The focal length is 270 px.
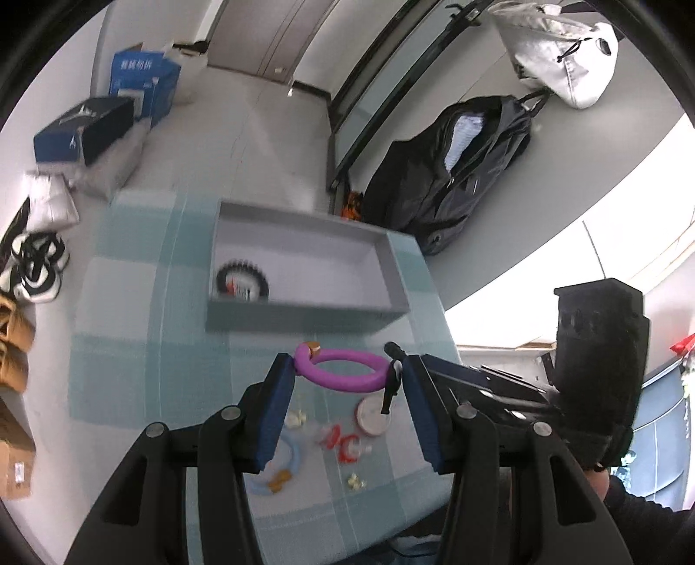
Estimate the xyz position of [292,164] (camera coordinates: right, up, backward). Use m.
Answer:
(-0.255, 0.619, -1.132)

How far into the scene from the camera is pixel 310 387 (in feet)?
0.762

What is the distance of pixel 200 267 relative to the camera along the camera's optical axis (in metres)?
0.227

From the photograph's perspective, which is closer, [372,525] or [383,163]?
[372,525]

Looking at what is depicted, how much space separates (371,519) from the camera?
7.38 inches

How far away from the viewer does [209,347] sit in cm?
20.0

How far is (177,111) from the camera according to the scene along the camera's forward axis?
3.026ft

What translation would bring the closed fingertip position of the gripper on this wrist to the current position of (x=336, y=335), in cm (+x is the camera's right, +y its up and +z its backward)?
(-1.1, -0.6, -14.2)

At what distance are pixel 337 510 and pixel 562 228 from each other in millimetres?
528

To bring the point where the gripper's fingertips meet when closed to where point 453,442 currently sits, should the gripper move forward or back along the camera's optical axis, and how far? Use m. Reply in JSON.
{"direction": "back", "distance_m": 0.064}

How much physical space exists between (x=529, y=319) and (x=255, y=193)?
3.550 feet

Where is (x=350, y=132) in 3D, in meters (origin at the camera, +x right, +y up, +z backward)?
(0.015, 0.797, -1.133)

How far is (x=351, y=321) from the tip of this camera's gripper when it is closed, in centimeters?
11.4

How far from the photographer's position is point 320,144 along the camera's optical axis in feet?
4.459

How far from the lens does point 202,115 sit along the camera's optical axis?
99.8 cm

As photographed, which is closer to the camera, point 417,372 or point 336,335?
point 417,372

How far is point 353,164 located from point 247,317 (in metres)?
1.083

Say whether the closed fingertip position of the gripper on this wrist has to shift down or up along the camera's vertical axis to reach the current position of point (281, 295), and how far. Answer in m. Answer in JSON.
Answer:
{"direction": "up", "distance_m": 0.036}

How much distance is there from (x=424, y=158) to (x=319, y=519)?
0.552m

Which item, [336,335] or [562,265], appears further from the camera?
[562,265]

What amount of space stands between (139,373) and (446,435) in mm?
212

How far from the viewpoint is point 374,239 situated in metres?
0.299

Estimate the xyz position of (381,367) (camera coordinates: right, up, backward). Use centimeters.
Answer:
(1.7, -3.6, -13.0)

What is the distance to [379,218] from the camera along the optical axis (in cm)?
58.8

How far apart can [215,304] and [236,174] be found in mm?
967

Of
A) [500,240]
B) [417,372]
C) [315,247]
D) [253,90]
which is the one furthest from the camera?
[253,90]

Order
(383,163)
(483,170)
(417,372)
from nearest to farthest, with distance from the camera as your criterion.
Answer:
(417,372) < (483,170) < (383,163)
